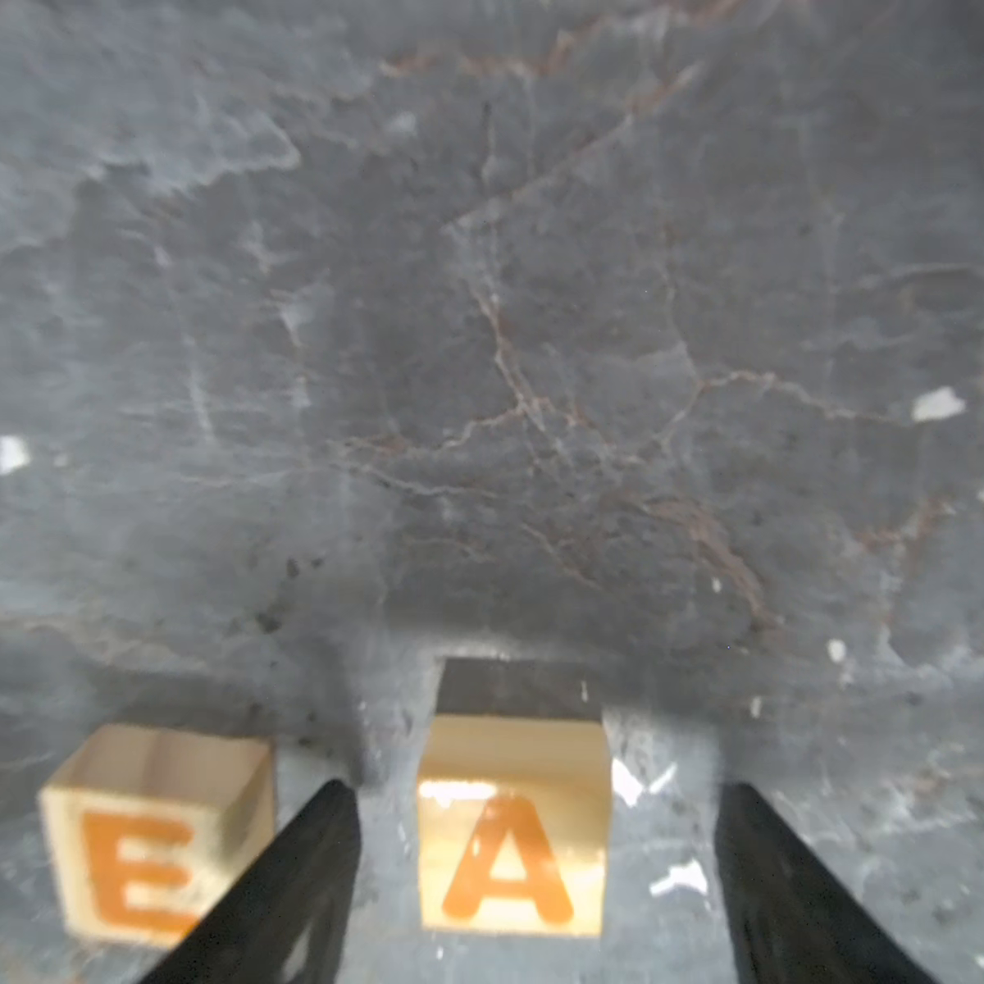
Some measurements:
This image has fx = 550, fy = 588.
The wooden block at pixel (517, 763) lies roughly 1.5 cm from the fingertips.
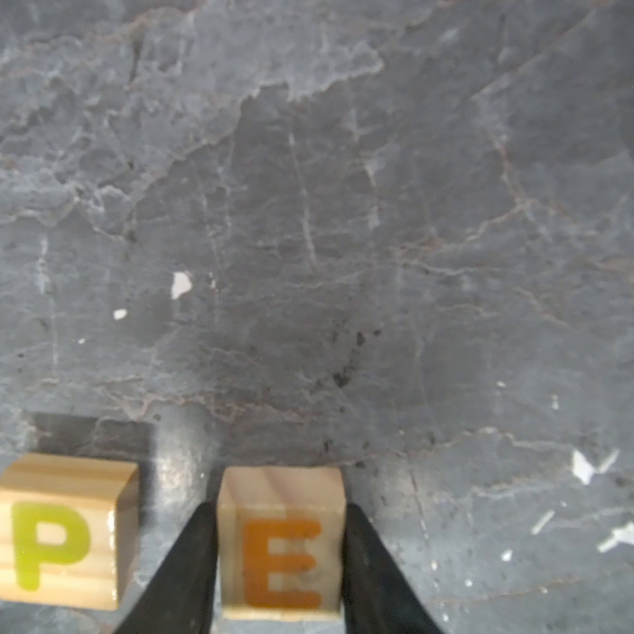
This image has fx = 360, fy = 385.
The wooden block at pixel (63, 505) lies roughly 5.3 cm from the fingertips.
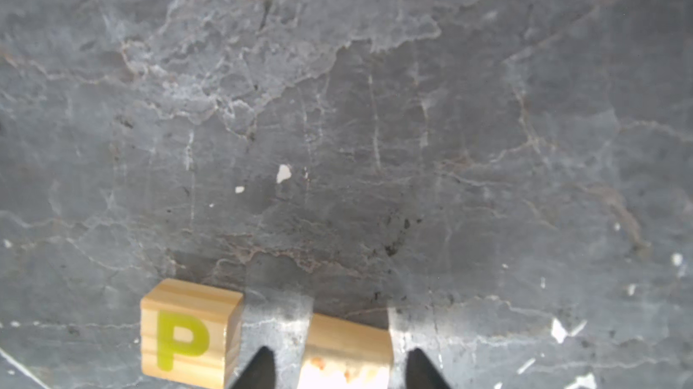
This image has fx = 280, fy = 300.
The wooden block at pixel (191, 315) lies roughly 5.3 cm from the fingertips.
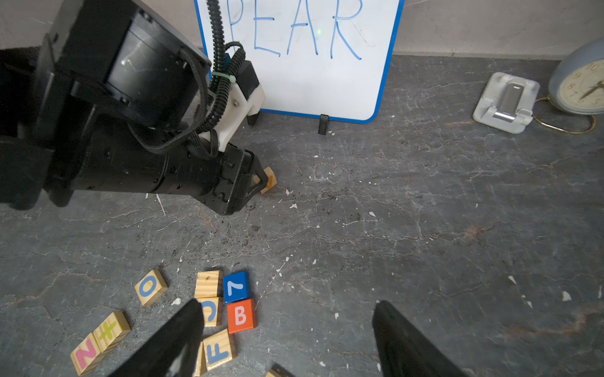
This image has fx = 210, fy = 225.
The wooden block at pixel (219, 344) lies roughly 20.1 cm from the fingertips.
